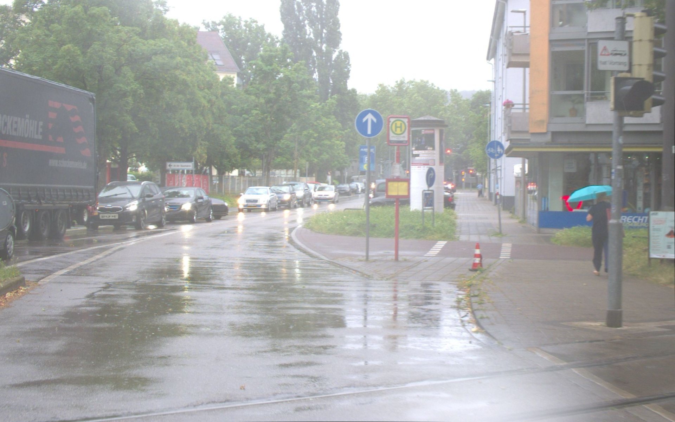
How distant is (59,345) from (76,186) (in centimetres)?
2131

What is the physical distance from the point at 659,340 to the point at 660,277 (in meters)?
8.79

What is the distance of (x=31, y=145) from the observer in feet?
94.5

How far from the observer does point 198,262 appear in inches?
2598

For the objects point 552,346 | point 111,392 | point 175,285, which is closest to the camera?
point 111,392

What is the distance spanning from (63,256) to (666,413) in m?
15.8

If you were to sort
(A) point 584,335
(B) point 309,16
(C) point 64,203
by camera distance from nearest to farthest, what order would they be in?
(A) point 584,335
(B) point 309,16
(C) point 64,203

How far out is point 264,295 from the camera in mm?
24880

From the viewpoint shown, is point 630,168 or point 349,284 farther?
point 630,168

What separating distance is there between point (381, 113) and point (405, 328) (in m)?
4.50

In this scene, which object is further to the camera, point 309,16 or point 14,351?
point 309,16

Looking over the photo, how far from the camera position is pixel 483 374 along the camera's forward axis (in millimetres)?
10243

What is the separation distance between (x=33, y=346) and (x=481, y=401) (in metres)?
4.60

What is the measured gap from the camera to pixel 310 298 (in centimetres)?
2487

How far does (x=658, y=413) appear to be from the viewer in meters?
8.57

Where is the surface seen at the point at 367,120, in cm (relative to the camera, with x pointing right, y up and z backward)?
(66, 177, -2497)

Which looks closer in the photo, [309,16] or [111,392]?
[111,392]

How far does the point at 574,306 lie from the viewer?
52.4 ft

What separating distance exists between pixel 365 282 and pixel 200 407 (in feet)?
54.1

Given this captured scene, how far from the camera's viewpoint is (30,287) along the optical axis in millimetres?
16925

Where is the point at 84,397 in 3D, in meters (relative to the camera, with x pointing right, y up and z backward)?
(-1.82, -1.37, -8.74)

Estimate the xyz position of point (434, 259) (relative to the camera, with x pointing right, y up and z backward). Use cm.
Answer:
(218, -115, -2645)

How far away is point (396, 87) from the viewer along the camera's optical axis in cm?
2489
